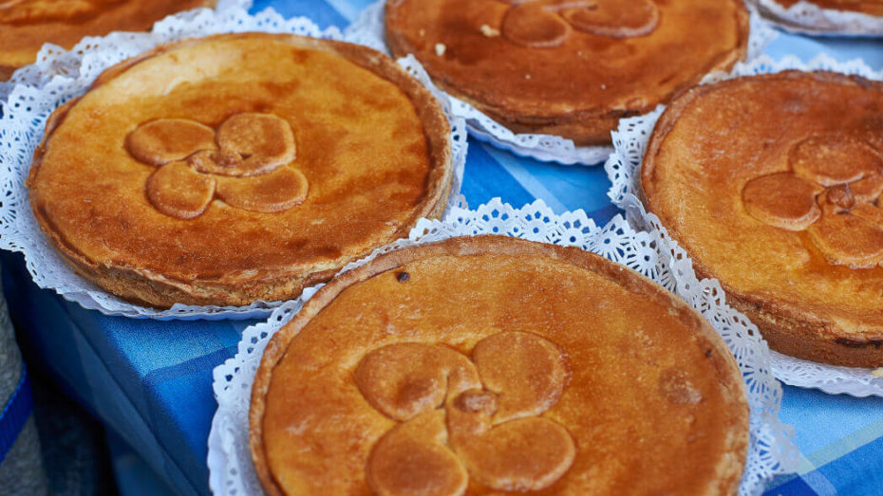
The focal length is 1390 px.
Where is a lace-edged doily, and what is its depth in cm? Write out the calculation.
Location: (535, 141)
Endpoints: (347, 32), (760, 53)
Apparent size = √((760 - 347)² + (53 - 32)²) = 414 px
True size ≈ 24.8 cm
Distance from the camera = focal length · true size / apparent size = 1390 · 24.8 / 414 = 83.3 cm
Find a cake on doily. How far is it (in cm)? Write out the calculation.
Location: (236, 166)
Endpoints: (30, 200), (446, 136)
Apparent size = √((446 - 30)² + (200 - 136)²) = 421 px
True size ≈ 23.4 cm
Distance from the camera = focal length · true size / apparent size = 1390 · 23.4 / 421 = 77.3 cm
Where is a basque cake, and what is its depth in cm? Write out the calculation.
Location: (566, 22)
Endpoints: (386, 16), (748, 27)
Apparent size = √((748 - 386)² + (27 - 16)²) = 362 px
True size ≈ 23.3 cm
Distance from the camera = focal length · true size / apparent size = 1390 · 23.3 / 362 = 89.5 cm
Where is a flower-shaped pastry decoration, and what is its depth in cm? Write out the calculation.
Location: (466, 418)
Endpoints: (373, 447), (557, 400)
Apparent size = √((557 - 373)² + (447 - 400)²) = 190 px
True size ≈ 9.0 cm
Distance from the camera = focal length · true size / apparent size = 1390 · 9.0 / 190 = 65.8 cm
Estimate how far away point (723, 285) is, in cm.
71.9
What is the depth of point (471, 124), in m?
0.84
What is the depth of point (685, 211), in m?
0.76
